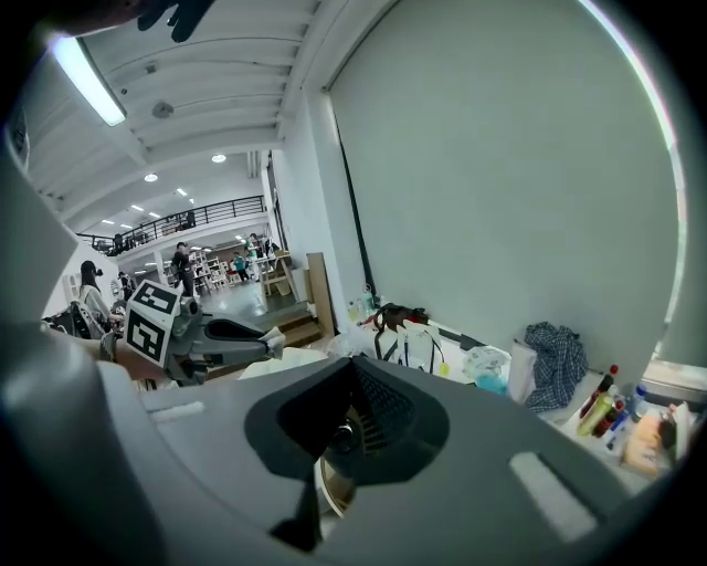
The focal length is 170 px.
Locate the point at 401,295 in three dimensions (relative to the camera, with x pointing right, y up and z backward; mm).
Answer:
(339, -137, -1165)

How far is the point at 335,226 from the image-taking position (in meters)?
1.332

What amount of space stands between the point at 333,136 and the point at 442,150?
41.95 inches

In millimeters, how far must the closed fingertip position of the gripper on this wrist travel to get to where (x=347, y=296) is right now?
1352

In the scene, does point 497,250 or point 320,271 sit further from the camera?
point 320,271

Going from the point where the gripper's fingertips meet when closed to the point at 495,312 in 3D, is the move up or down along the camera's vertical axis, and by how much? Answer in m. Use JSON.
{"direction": "down", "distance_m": 0.103}

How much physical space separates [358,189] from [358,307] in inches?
38.66

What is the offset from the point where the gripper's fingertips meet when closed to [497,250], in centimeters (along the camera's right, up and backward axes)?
(57.3, 15.6, -43.1)

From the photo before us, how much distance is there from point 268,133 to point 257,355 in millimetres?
2798

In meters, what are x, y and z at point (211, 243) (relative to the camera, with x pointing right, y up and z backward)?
(-5.347, 1.227, -5.113)

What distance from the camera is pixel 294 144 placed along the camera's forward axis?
1.541m

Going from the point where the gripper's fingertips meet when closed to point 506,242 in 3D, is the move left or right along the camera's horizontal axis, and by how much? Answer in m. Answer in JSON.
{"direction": "right", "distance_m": 0.584}

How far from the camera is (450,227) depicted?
70.7cm

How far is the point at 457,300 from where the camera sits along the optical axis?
30.11 inches

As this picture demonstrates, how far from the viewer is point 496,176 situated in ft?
1.486

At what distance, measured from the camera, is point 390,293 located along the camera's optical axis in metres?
1.275

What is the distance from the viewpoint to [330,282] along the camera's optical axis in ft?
5.345

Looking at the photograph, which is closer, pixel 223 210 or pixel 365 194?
pixel 365 194

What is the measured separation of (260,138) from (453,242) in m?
2.640

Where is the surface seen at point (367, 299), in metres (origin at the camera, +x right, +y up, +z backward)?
(0.114, -0.193, -1.420)

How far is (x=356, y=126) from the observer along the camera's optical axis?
1012 millimetres

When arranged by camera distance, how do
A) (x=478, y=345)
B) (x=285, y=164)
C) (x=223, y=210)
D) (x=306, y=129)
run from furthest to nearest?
1. (x=223, y=210)
2. (x=285, y=164)
3. (x=306, y=129)
4. (x=478, y=345)

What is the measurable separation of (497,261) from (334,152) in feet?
4.675

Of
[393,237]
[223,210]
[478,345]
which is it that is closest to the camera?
[478,345]

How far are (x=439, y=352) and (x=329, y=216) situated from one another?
120.2 centimetres

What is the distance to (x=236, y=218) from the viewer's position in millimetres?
5331

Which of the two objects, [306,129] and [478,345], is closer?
[478,345]
